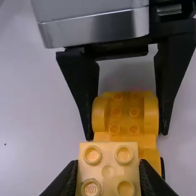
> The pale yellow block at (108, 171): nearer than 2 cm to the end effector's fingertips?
Yes.
